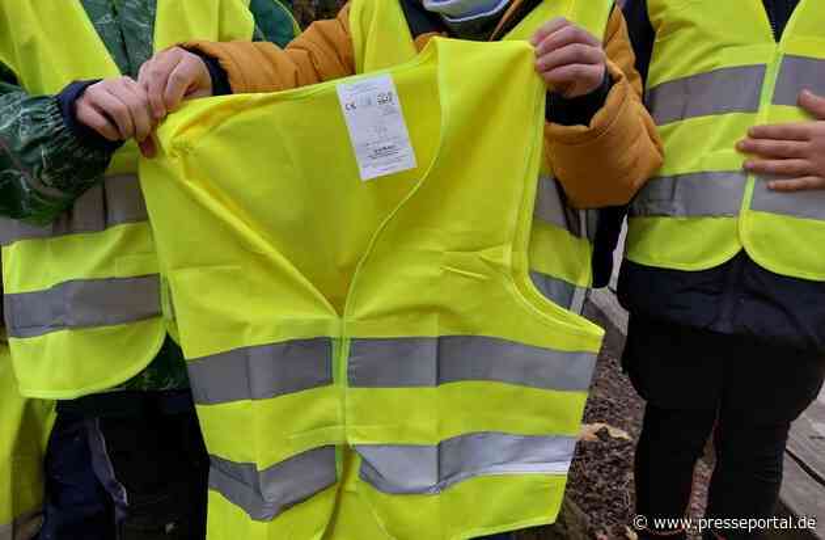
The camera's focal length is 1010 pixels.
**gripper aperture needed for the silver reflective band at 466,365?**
4.2 cm

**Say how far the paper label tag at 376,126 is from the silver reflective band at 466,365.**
23.7 cm

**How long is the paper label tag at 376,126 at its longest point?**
8.8 cm

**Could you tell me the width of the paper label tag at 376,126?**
5.1 cm

